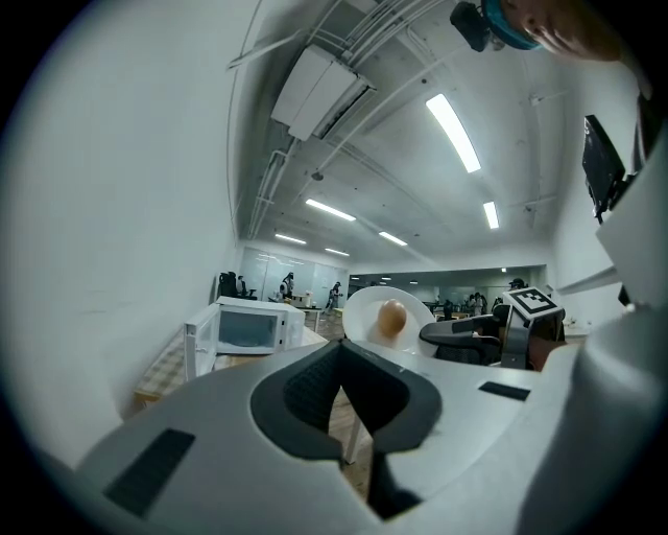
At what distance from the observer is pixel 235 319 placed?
652 millimetres

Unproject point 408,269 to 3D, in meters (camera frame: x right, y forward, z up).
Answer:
(2.772, 5.733, -0.149)

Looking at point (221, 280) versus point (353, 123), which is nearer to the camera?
point (353, 123)

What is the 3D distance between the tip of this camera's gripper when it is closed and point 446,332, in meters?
0.153

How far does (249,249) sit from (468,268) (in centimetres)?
781.2

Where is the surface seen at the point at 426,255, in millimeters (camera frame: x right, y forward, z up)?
(3475, 5602, 375)

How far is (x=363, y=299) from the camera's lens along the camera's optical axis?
0.260 m

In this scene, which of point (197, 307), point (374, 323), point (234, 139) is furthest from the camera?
point (197, 307)

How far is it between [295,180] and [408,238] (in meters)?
4.257

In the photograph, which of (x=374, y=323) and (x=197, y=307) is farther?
(x=197, y=307)

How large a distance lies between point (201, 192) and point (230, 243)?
2780 millimetres

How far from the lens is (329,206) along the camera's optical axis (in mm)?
3081

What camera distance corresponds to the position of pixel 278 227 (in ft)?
18.562

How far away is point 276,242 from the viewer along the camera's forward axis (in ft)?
18.210

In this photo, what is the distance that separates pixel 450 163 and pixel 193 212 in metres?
3.404

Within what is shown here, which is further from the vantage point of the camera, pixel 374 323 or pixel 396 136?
pixel 396 136

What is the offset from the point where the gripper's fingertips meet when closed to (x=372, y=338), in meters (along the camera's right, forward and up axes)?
(0.044, 0.103, -0.052)

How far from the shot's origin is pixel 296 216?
5.465 meters

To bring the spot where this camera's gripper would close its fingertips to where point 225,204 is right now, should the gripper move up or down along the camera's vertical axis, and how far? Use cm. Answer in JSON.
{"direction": "up", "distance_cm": 84.3}

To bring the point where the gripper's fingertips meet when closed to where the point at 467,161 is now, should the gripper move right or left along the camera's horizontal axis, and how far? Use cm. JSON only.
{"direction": "right", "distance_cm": 158.2}

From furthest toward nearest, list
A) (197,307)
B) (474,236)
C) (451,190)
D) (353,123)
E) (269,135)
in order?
1. (474,236)
2. (451,190)
3. (269,135)
4. (353,123)
5. (197,307)

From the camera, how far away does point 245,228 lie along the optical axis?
203.42 inches

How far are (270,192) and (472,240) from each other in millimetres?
6016

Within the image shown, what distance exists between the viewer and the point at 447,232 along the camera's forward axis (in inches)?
170.17

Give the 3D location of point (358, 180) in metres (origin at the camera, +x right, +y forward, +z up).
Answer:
(0.481, 3.167, 1.850)

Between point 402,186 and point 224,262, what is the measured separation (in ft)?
12.934

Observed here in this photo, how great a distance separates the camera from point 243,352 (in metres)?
0.636
